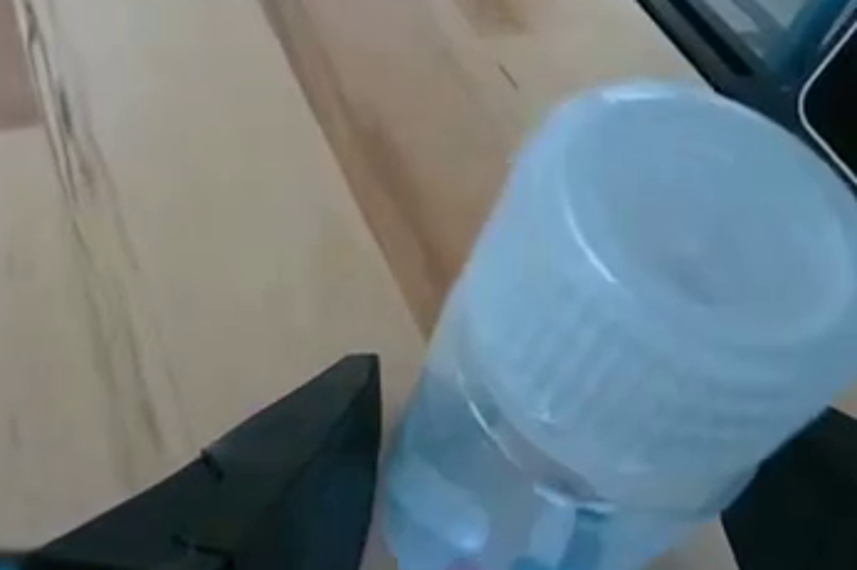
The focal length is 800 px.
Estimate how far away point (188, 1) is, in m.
0.16
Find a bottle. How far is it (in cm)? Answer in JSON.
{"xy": [670, 302], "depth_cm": 6.3}
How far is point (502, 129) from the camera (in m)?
0.16
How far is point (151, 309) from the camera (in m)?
0.12
